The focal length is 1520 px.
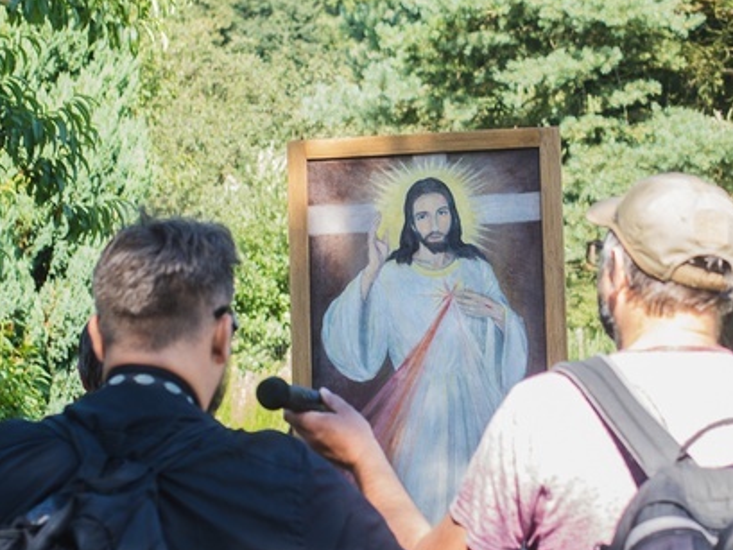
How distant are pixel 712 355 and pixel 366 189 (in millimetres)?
2772

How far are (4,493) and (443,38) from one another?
14207 mm

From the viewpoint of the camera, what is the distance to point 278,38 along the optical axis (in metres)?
52.3

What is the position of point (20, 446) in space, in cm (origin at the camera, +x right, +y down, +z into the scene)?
(-50, 25, 223)

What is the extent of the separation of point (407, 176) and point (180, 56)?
99.9ft

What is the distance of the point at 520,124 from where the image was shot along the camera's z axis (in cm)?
1602

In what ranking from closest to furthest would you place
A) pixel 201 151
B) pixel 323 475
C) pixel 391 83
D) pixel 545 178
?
pixel 323 475
pixel 545 178
pixel 391 83
pixel 201 151

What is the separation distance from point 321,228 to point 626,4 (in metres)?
10.6

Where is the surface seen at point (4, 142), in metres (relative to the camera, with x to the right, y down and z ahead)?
(-1.53, -0.56, 6.50)

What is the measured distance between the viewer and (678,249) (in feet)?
7.77

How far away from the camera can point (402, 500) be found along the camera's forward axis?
264 centimetres

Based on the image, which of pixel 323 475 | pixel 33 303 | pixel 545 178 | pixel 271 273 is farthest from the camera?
pixel 271 273

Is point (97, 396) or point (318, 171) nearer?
point (97, 396)

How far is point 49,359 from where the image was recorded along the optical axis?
541 inches

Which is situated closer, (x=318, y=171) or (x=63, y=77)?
(x=318, y=171)

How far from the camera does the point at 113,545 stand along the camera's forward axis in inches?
82.5

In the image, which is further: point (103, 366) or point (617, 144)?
point (617, 144)

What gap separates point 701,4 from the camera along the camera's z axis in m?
17.0

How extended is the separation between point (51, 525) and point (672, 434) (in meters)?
0.91

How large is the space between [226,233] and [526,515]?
650 millimetres

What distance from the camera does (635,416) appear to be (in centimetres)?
225

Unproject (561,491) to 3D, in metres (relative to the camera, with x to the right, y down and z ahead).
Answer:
(0.29, 0.33, 2.27)

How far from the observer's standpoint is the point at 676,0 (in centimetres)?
1522
